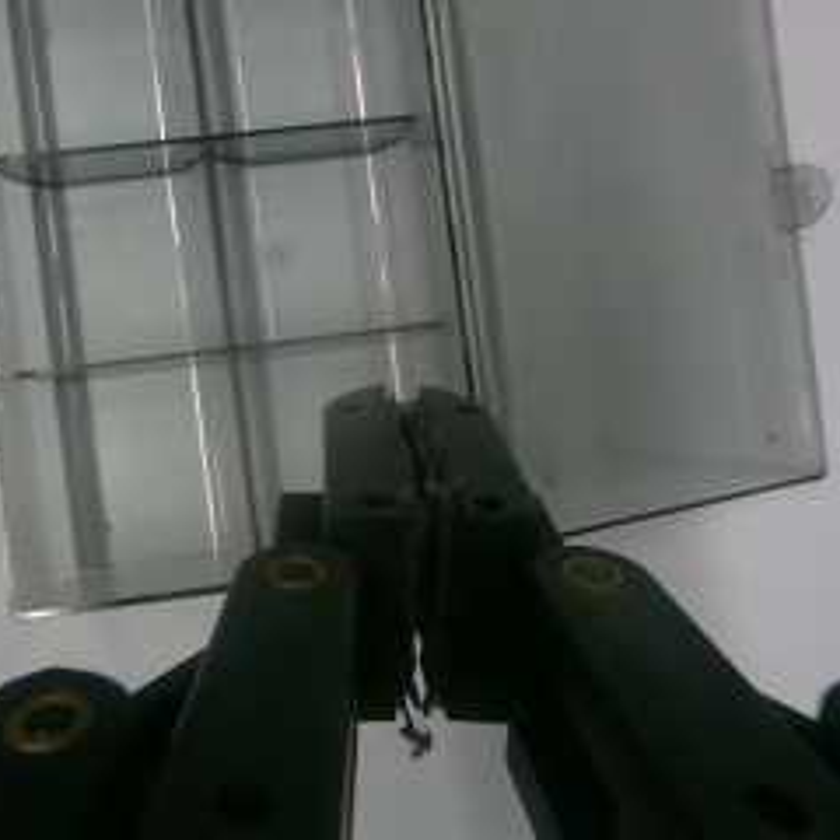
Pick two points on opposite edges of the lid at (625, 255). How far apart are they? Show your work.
Actual span ≈ 10.9 cm
Endpoints: (478, 269), (799, 240)
Span in pixels = √((799 − 478)² + (269 − 240)²) = 322 px
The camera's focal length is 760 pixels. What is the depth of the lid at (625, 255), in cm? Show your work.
Distance from the camera = focal length × actual span / span in pixels = 760 × 10.9 / 322 = 25.7 cm
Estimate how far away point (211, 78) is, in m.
0.23
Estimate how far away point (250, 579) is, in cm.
7.3
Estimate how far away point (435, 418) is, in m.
0.11
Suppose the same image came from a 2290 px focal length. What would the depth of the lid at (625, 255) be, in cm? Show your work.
Distance from the camera = focal length × actual span / span in pixels = 2290 × 10.9 / 322 = 77.5 cm
